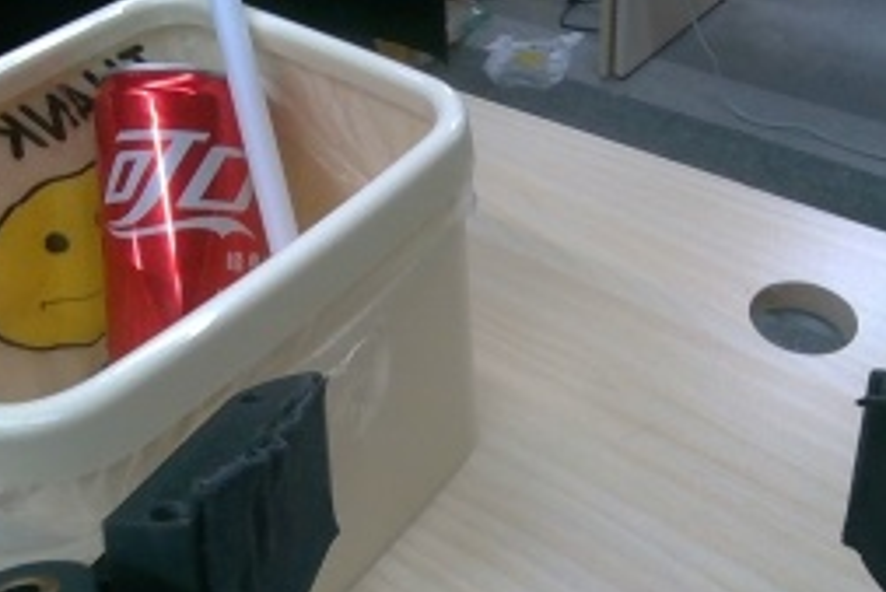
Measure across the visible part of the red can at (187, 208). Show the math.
Physical size: about 4.8 cm
Edge pixels: (104, 213), (254, 204)
Apparent size = sqrt((254 - 104)^2 + (213 - 204)^2) = 150 px
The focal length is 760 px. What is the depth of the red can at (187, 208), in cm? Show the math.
Depth = focal length * physical size / apparent size = 760 * 4.8 / 150 = 24.3 cm
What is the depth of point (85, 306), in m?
0.30
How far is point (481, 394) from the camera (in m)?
0.34
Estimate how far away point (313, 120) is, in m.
0.27
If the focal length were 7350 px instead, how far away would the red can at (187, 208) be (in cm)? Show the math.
Depth = focal length * physical size / apparent size = 7350 * 4.8 / 150 = 235.2 cm
